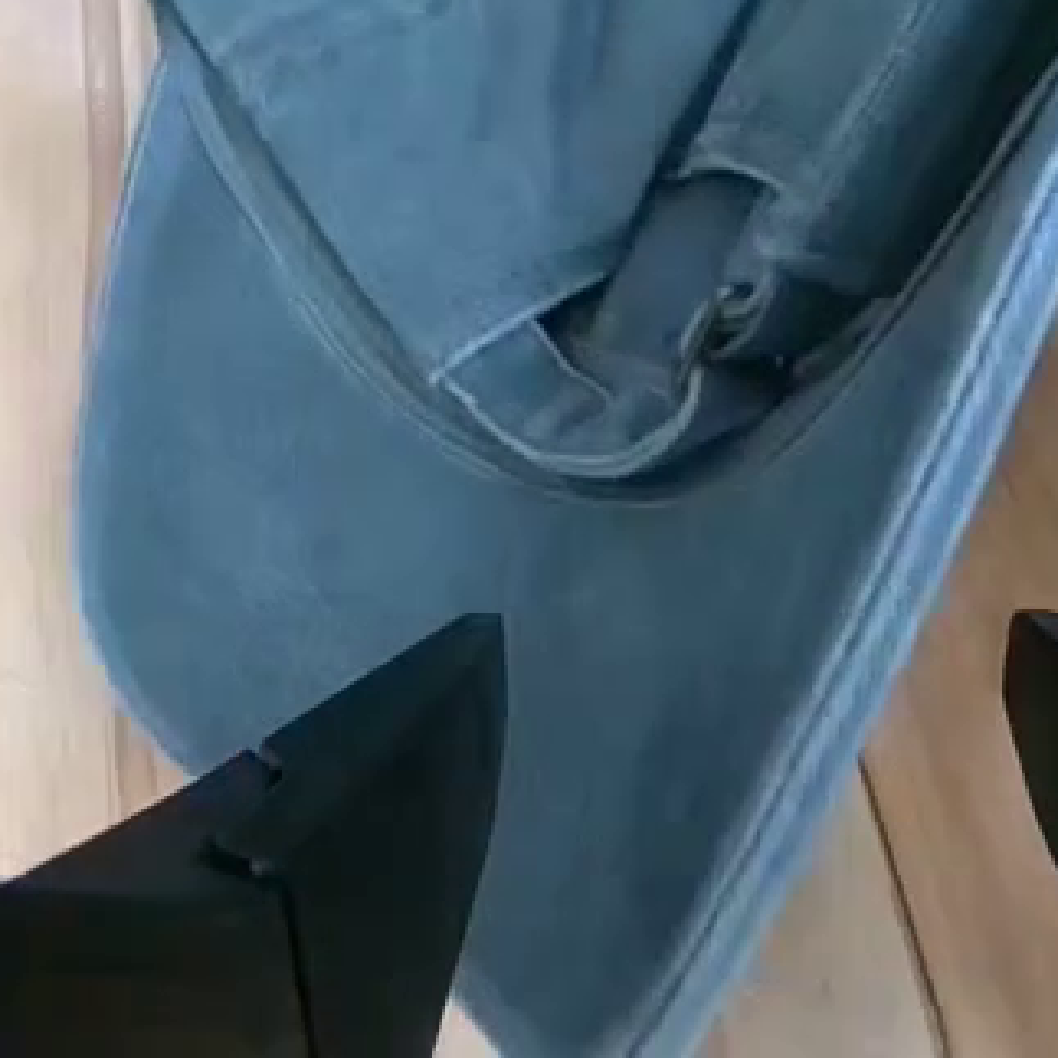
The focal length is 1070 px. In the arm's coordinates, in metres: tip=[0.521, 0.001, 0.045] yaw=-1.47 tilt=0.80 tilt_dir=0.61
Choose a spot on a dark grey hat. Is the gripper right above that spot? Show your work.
Dark grey hat: at (637, 162)
Spot straight below the gripper: (897, 698)
Offset right in the image ≈ -0.033 m
Offset up in the image ≈ 0.086 m
Image right, in the arm's axes = (cos(yaw), sin(yaw)) = (cos(-1.47), sin(-1.47)) = (0.101, -0.995)
Image up, in the arm's axes = (-sin(yaw), cos(yaw)) = (0.995, 0.101)
Move = offset right × image right + offset up × image up = -0.033 × (0.101, -0.995) + 0.086 × (0.995, 0.101) = (0.082, 0.042) m
New position = tip + move = (0.521, 0.001) + (0.082, 0.042) = (0.603, 0.043) m
Length of the move = √(0.082² + 0.042²) = 0.092 m
Lined up (within 0.02 m)? 0.092 ≥ 0.02, so no
